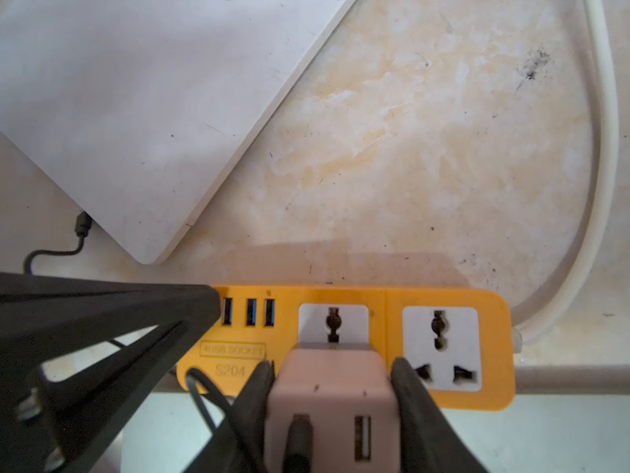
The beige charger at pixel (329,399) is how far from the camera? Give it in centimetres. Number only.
7.9
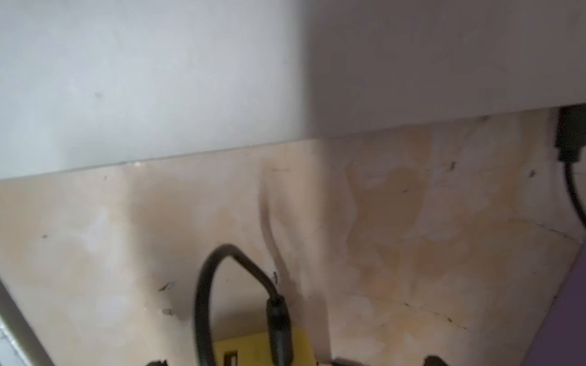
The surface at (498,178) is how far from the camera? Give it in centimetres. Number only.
10.9
